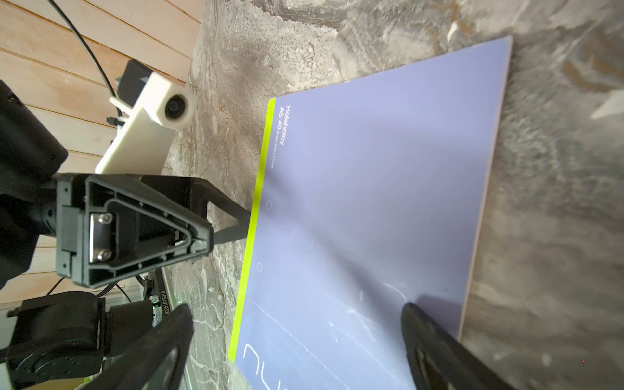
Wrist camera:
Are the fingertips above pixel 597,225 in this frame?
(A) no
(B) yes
A
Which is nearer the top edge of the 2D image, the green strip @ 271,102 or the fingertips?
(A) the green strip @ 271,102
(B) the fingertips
A
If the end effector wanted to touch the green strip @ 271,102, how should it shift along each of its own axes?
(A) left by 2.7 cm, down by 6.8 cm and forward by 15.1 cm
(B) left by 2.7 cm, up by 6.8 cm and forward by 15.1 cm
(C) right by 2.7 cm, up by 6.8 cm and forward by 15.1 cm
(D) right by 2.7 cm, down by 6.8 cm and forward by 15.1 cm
B
